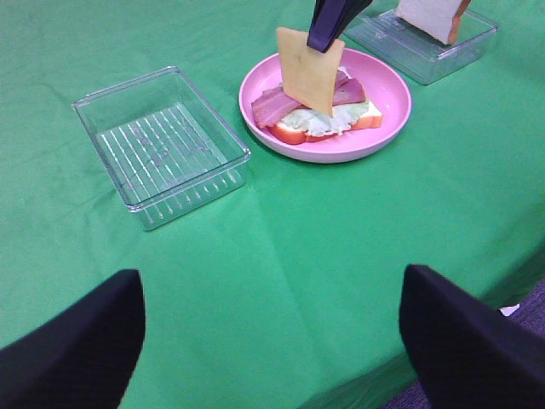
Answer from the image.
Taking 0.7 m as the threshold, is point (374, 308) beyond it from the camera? No
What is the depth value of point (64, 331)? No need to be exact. 8 cm
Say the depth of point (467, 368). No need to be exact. 9 cm
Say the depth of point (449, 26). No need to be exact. 62 cm
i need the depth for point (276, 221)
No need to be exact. 43 cm
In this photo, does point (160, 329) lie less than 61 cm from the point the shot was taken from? Yes
